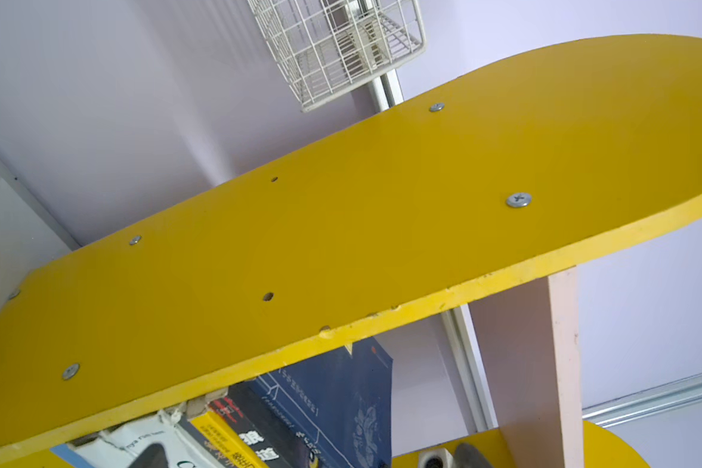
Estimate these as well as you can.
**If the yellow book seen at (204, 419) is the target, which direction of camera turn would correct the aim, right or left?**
Left.

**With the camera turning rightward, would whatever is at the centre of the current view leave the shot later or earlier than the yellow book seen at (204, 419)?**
Later.

